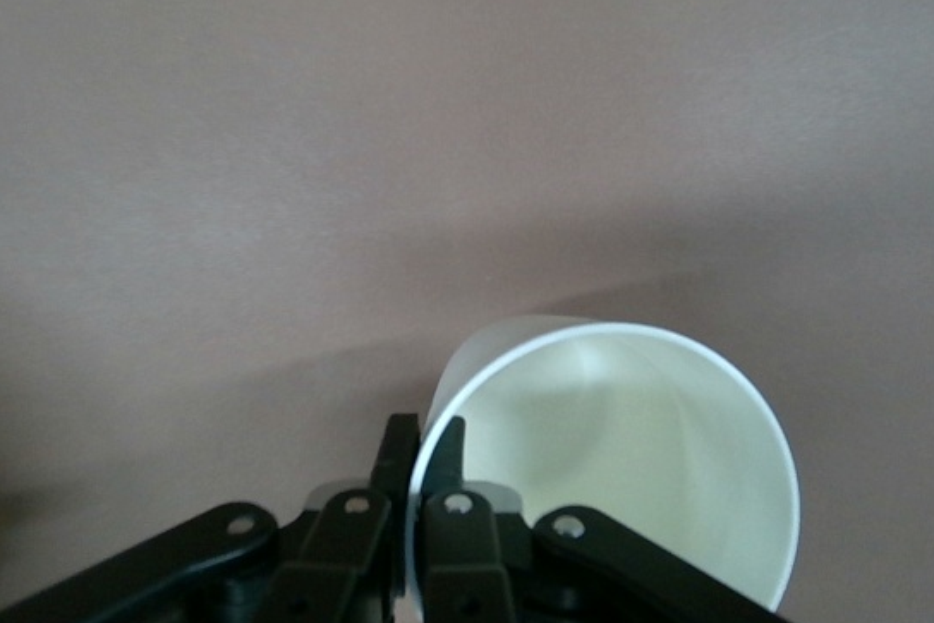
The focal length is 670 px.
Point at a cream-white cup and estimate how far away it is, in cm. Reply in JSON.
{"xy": [618, 417], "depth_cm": 19.7}
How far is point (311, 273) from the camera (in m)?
0.262
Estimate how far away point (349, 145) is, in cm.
26.4
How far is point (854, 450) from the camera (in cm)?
27.5
